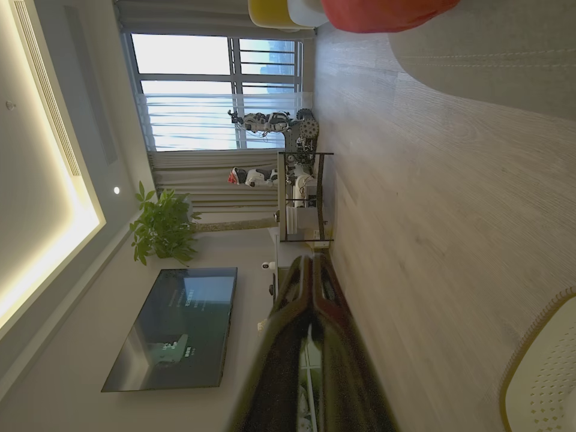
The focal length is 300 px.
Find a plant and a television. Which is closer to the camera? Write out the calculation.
Plant: at (164, 227), depth ≈ 345.2 cm
Television: at (172, 353), depth ≈ 226.9 cm
Depths: 226.9 < 345.2
Closer to the camera: television
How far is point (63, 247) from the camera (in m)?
3.018
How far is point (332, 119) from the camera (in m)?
2.430
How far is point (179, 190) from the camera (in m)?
4.060
